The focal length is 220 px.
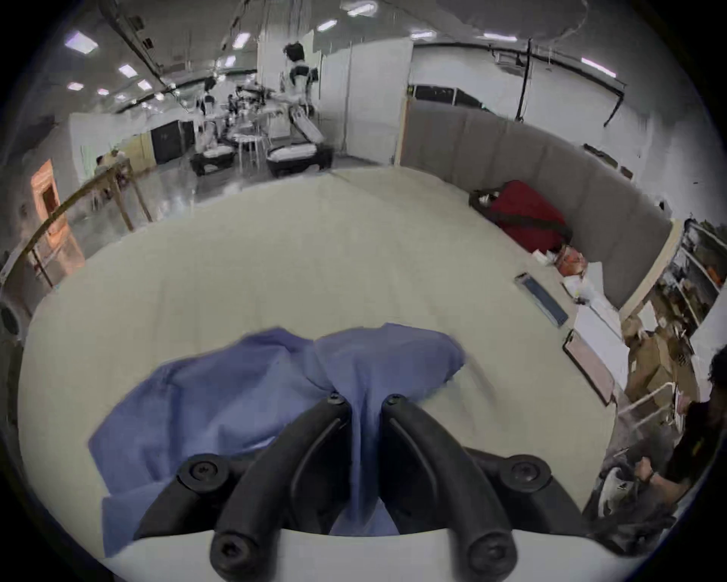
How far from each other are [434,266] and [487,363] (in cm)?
19.8

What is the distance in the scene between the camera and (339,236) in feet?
1.385

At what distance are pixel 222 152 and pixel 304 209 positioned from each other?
3.108 m

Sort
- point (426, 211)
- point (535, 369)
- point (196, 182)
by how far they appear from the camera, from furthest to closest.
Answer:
point (196, 182) → point (426, 211) → point (535, 369)

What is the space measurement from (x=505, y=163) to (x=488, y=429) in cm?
74.8

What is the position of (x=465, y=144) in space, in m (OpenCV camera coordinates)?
(0.373, -0.538, 0.614)

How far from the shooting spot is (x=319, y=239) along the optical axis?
41.0 centimetres

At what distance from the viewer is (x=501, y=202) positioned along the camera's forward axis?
523mm

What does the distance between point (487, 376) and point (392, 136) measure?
2650 millimetres

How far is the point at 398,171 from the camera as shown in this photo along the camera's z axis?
83.5 centimetres

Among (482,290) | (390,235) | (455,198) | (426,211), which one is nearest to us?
(482,290)

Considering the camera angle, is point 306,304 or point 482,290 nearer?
point 306,304

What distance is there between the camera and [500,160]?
1.766 feet

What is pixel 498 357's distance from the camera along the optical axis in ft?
0.828

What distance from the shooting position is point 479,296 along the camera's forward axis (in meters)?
0.332

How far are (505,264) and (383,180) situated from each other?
0.531m

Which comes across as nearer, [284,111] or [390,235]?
[390,235]

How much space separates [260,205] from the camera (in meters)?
0.523

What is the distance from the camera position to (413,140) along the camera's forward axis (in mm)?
795

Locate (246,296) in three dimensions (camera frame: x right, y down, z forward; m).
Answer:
(-0.175, 0.008, 0.292)

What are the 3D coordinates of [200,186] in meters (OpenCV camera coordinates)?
(-2.086, -1.336, 2.020)

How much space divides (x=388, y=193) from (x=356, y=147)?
8.387ft

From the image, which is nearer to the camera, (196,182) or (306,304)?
(306,304)
